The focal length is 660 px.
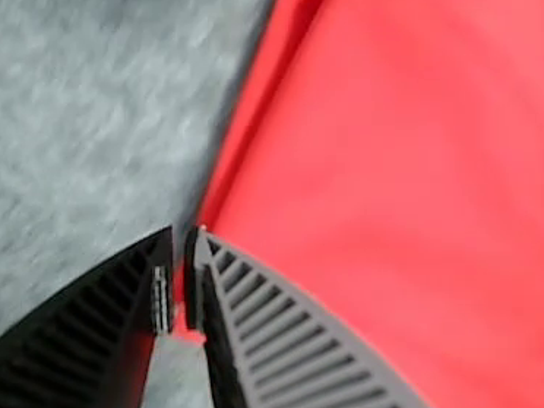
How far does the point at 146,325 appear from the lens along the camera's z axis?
0.383 feet

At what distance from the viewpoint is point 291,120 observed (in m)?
0.16

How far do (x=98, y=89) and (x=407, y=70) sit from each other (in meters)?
0.07

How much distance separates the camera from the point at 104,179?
0.538ft

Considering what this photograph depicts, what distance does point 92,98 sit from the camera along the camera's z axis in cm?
15.6

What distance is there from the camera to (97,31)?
0.496ft

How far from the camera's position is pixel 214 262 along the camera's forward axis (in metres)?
0.12

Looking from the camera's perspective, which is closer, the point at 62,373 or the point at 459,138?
the point at 62,373

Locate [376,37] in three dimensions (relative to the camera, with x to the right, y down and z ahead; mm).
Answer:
(24, -39, 154)

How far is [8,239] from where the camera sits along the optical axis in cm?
16.7

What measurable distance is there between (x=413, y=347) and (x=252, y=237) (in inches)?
1.92

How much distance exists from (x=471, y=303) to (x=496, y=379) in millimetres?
21

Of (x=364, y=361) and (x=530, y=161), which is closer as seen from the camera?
(x=364, y=361)

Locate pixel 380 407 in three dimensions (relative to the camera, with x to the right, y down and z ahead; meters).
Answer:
(0.013, 0.025, 0.087)

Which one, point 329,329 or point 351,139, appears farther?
point 351,139

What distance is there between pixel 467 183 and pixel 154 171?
7.7 cm

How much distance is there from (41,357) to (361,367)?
44 mm

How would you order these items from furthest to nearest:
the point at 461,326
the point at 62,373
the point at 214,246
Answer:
the point at 461,326 → the point at 214,246 → the point at 62,373

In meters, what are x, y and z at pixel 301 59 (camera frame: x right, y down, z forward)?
(0.007, -0.034, 0.154)

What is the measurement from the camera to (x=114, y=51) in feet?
0.50

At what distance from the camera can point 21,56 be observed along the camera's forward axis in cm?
15.1

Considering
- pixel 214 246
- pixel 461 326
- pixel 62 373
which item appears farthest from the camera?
pixel 461 326
